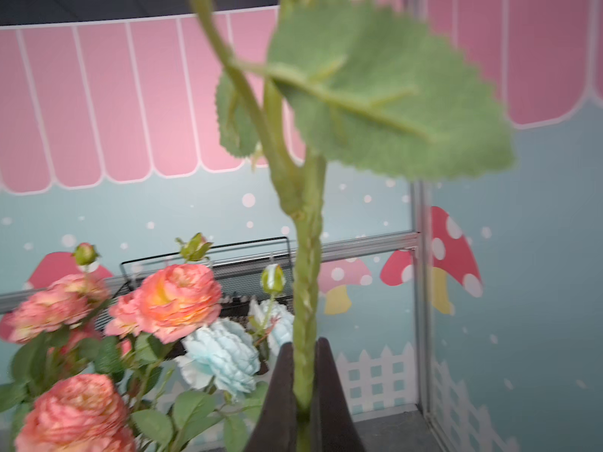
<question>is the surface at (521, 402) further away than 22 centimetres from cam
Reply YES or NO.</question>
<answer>YES.</answer>
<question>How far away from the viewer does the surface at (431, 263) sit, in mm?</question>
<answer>616 millimetres.</answer>
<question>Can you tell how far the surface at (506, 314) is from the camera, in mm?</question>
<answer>425 millimetres.</answer>
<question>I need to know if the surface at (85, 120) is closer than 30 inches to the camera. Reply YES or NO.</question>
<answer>YES.</answer>
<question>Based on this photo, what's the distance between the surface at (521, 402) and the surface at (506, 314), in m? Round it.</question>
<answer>0.13 metres.</answer>
